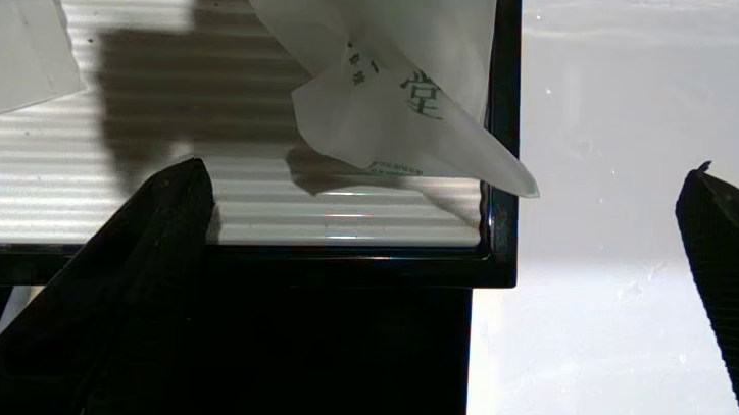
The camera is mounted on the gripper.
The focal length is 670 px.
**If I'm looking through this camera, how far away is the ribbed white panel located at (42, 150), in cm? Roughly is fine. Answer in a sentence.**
The range from the camera to the ribbed white panel located at (42, 150) is 15 cm.

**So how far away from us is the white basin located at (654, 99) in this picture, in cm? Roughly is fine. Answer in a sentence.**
The depth of the white basin located at (654, 99) is 38 cm.

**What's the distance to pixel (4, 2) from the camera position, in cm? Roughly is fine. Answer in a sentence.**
From the lens, pixel (4, 2) is about 14 cm away.

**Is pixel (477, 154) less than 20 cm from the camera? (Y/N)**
Y.

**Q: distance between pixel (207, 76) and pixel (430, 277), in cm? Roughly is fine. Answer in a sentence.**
Taking depth into account, pixel (207, 76) and pixel (430, 277) are 7 cm apart.

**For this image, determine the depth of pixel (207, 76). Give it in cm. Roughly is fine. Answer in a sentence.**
As far as I can tell, pixel (207, 76) is 15 cm from the camera.

